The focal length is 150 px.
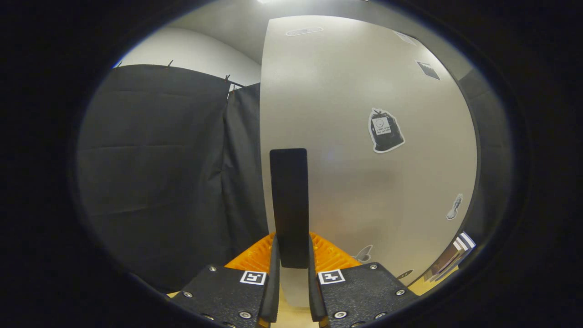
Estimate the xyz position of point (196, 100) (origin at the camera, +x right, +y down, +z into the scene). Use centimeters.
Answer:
(-70.2, -56.7, 77.9)

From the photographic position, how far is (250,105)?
1.02 m

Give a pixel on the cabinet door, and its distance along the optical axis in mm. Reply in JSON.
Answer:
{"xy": [364, 136], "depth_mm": 154}

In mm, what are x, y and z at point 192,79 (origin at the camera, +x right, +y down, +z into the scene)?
(-773, -781, 699)

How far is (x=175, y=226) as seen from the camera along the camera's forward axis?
1.964ft

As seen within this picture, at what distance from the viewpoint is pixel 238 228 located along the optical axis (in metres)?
0.86

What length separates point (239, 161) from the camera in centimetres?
92.3

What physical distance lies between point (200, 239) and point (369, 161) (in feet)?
3.36

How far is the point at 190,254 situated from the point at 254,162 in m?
0.85

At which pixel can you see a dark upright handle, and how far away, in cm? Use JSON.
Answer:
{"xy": [288, 200], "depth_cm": 13.0}

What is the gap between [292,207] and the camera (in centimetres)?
13.0

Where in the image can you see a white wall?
(191, 50)

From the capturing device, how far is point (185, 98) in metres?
0.69

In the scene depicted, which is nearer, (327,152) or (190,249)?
(327,152)

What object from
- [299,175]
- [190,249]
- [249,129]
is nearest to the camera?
[299,175]

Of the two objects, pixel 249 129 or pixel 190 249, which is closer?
pixel 190 249

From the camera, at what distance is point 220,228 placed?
0.84 meters

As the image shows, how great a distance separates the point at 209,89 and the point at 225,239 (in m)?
1.27

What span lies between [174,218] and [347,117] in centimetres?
97.2

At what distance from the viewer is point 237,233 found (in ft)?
2.81
